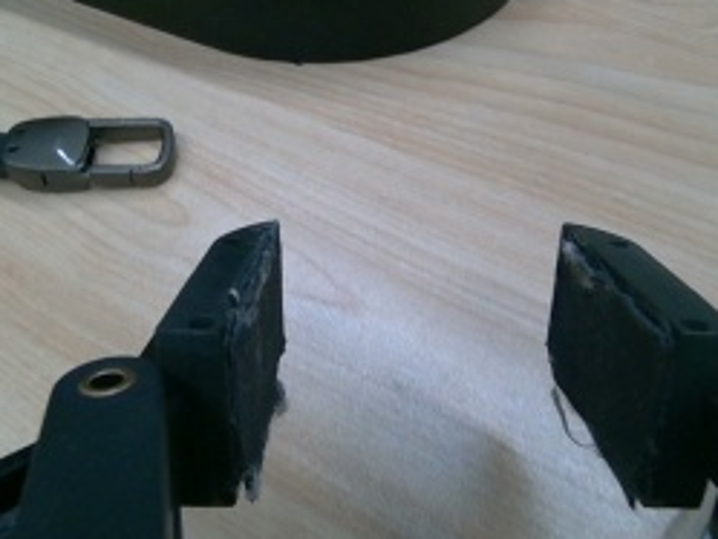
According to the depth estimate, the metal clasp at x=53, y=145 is 15.7 cm from the camera.
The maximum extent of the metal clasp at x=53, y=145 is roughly 4.1 cm.
